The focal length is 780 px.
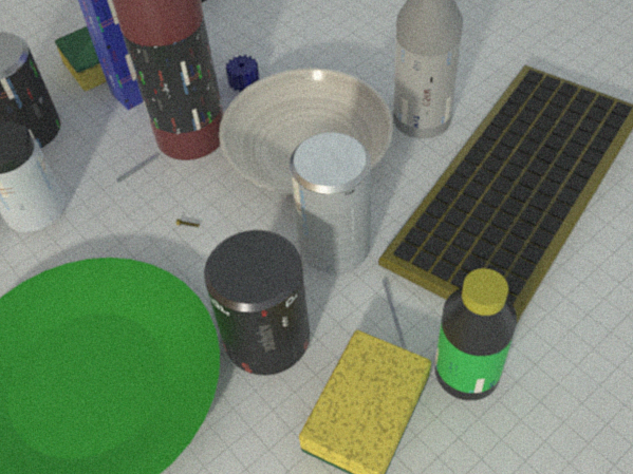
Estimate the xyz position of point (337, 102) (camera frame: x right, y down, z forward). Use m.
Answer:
(0.022, -0.141, 0.812)

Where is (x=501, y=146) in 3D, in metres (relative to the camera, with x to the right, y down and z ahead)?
(0.181, -0.089, 0.760)

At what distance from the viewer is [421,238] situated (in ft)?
2.296

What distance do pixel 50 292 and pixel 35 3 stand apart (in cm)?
46.2

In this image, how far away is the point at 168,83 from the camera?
70.9 cm

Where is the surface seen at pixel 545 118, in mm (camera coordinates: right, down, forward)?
(230, -119, 779)

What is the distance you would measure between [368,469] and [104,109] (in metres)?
0.497

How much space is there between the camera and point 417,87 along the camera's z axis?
740mm

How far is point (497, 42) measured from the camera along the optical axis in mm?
877

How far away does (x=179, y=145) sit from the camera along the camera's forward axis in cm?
77.6

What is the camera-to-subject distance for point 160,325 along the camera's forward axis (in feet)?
2.200

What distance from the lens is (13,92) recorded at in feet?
2.440

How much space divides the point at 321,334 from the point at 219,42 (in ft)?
1.343

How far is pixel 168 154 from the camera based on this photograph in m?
0.796

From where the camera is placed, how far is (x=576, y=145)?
0.756 m
